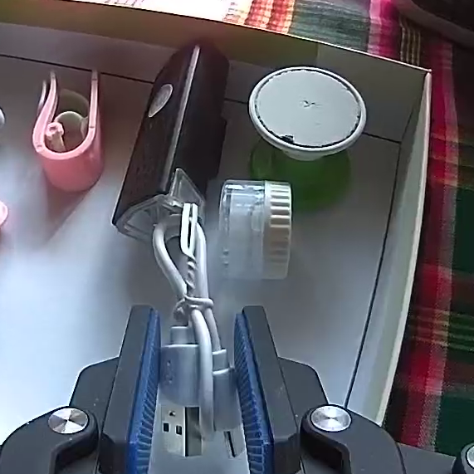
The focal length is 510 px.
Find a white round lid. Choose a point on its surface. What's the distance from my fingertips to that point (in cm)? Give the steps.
Where the fingertips would meet: pixel (195, 335), depth ≈ 12.9 cm
White round lid: pixel (308, 114), depth ≈ 14.0 cm
Ahead = object depth - fingertip depth = 14.0 - 12.9 = 1.1 cm
Right of the fingertips ≈ 3.2 cm
Down from the fingertips ≈ -5.9 cm
Total distance = sqrt(ahead^2 + right^2 + down^2) = sqrt(1.1^2 + 3.2^2 + (-5.9)^2) = 6.8 cm
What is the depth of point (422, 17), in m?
0.203
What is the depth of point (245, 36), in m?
0.164
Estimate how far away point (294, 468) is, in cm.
7.1
